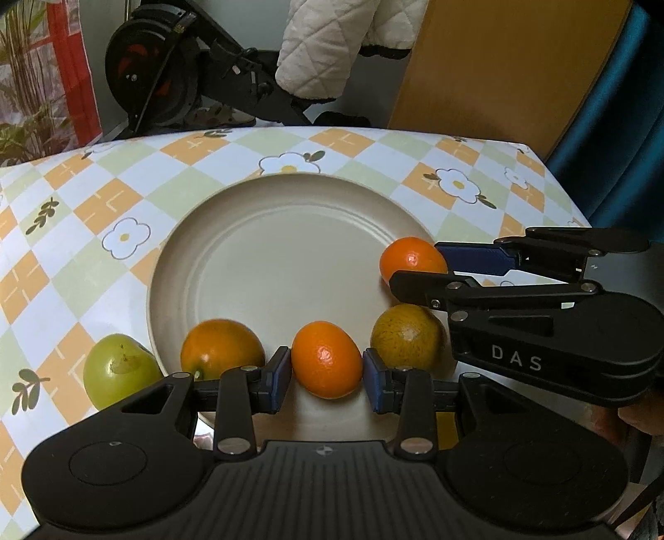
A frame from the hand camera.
Query: At which pixel can you see a greenish-brown fruit, and how far away, in m?
Result: (407, 335), 0.16 m
Query: What distance separates the table at pixel (83, 216) from the camera? A rough figure will do.
Result: Maybe 0.21 m.
Query: Straight-line distance, the beige plate at pixel (257, 233) to the spot at pixel (347, 59)? A rough figure will do.
Result: Estimated: 0.55 m.
Query: Can the camera see the small orange right now?
Result: Yep.
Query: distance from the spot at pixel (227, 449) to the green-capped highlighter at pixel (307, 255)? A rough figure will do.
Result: I can't see the green-capped highlighter here.
